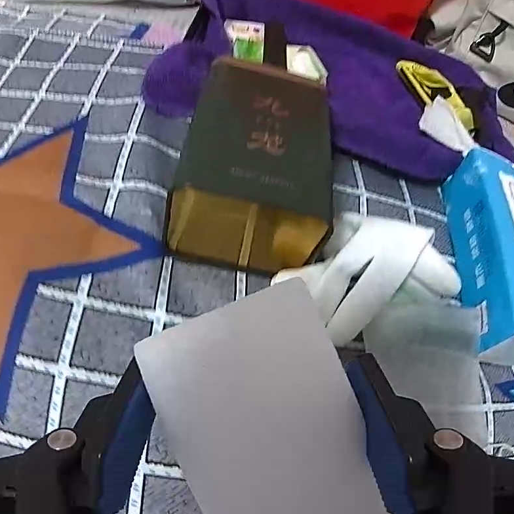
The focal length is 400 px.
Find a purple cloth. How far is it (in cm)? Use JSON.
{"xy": [359, 86], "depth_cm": 36.3}
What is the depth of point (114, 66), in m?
0.292
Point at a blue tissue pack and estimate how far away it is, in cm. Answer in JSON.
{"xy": [510, 250], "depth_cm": 22.7}
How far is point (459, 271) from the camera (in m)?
0.275
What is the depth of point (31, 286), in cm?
19.0
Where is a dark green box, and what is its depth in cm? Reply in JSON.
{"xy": [261, 171], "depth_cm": 18.8}
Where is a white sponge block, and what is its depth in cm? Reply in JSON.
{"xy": [267, 433], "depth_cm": 9.5}
